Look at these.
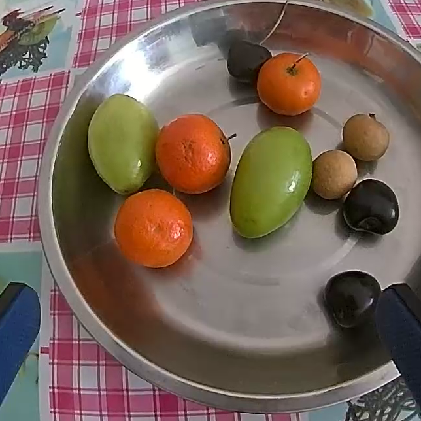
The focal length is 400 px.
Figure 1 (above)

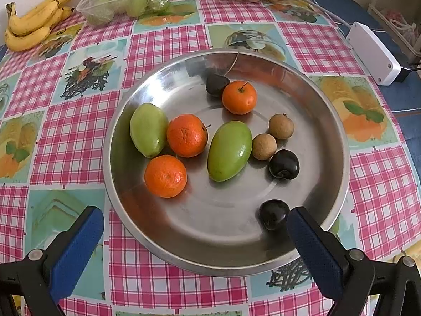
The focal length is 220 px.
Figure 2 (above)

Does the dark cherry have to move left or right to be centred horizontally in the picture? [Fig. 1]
left
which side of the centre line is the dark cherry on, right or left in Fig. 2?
right
